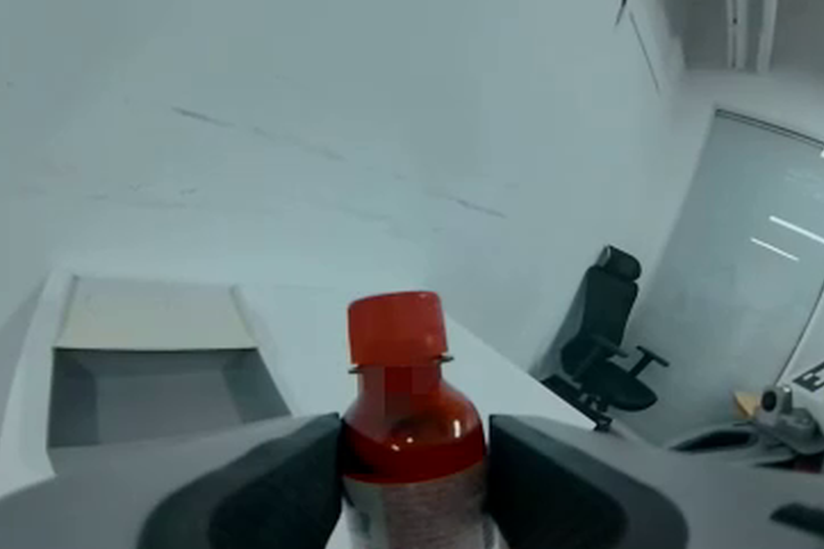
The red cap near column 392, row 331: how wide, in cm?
2.6cm
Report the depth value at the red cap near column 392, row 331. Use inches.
3.4in
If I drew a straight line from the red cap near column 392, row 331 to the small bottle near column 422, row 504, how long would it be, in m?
0.045m
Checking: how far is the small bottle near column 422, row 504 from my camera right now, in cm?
7.3cm
